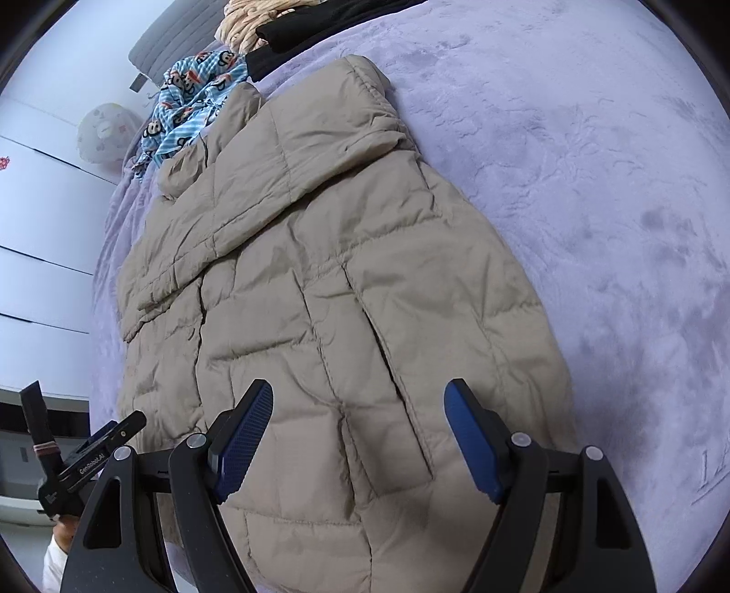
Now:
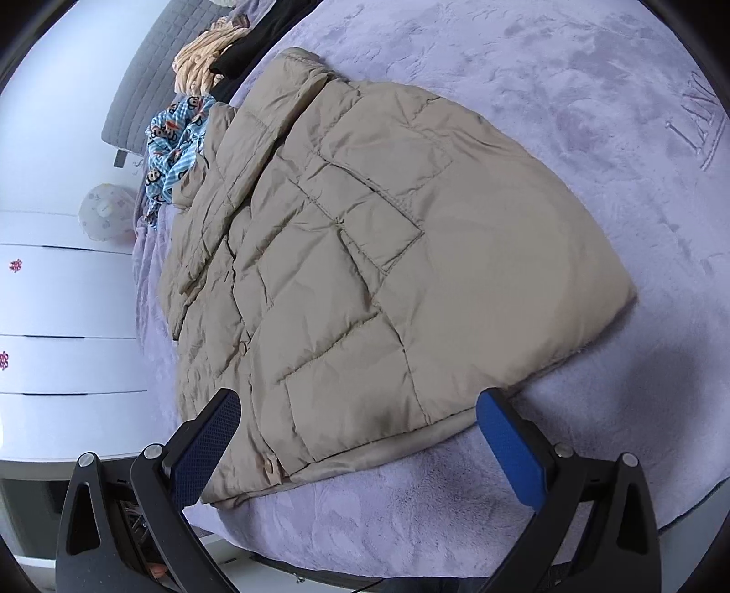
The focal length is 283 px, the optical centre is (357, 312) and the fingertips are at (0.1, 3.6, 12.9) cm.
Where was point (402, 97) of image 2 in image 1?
[494, 273]
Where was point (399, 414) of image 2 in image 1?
out of view
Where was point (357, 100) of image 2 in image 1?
[427, 217]
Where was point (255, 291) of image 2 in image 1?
[221, 395]
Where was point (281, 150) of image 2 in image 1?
[296, 219]
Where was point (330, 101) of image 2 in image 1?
[387, 190]
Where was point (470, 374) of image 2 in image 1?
out of view
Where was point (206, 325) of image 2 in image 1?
[161, 381]
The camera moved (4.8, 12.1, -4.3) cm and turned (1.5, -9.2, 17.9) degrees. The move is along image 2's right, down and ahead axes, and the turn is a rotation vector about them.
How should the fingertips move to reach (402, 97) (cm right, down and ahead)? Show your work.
In image 1: (494, 273)
Lens distortion: noticeable, but triangulation still works here
Corrected for the turn = (494, 273) rotated by (-1.5, 9.2, -17.9) degrees = (534, 226)
Disparity in x = 534 - 402 = 132 px
Pixels from centre = 534 - 357 = 177 px
Depth = (focal length * move right - pixels from centre * move ahead) / disparity = (283 * 4.8 - 177 * (-4.3)) / 132 = (1358.4 - (-761.1)) / 132 = 2119.5 / 132 = 16.1 cm
Right of the camera ~ 3.3 cm
Down from the camera ~ -15.8 cm
From the fingertips = (right, down, depth) - fingertips = (3.3, -15.8, 16.1) - (0.1, 3.6, 12.9) = (3.2, -19.4, 3.2) cm
Between the fingers? no
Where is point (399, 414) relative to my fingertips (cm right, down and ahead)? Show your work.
In image 1: out of view, so can't triangulate
Depth ~ 14.4 cm
Right of the camera ~ 2.3 cm
Down from the camera ~ 5.5 cm
From the fingertips = (right, down, depth) - fingertips = (2.3, 5.5, 14.4) - (0.1, 3.6, 12.9) = (2.2, 1.9, 1.5) cm
Between the fingers? no
